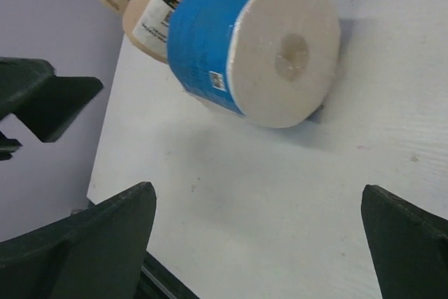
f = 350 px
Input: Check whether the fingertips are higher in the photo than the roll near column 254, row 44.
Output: no
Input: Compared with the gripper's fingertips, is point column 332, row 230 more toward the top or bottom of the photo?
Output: bottom
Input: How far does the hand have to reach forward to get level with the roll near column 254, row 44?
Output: 12.3 cm
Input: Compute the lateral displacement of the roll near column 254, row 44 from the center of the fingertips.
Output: 0.4 cm left
